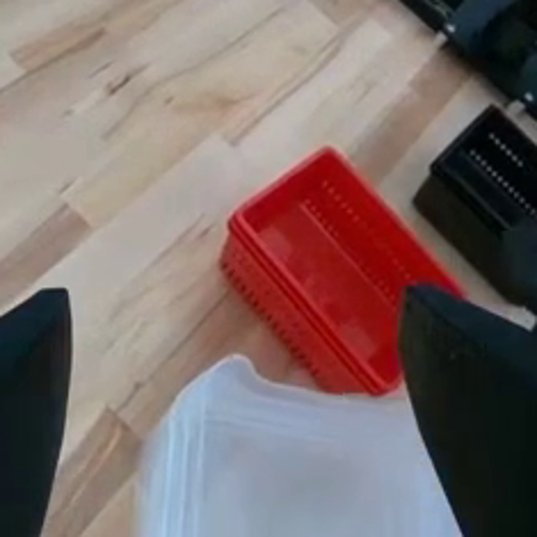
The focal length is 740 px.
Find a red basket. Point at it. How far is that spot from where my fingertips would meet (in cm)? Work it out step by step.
Where the fingertips would meet: at (235, 321), depth ≈ 11.0 cm
Red basket: at (325, 257), depth ≈ 58.6 cm
Ahead = object depth − fingertip depth = 58.6 − 11.0 = 47.6 cm
Right of the fingertips ≈ 11.5 cm
Down from the fingertips ≈ 3.2 cm
Distance = √(ahead² + right² + down²) = √(47.6² + 11.5² + 3.2²) = 49.1 cm
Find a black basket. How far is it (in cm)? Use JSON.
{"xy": [497, 186], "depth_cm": 63.4}
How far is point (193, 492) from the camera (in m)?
0.461
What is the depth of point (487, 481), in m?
0.082
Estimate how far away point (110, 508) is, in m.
0.440
